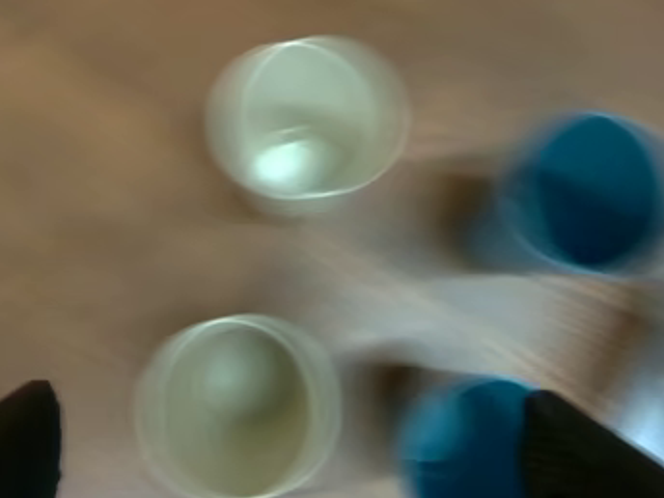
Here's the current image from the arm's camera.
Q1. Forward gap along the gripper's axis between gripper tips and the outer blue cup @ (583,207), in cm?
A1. approximately 29.9 centimeters

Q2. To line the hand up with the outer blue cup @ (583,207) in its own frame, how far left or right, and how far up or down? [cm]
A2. 19.2 centimeters to the right and 12.1 centimeters down

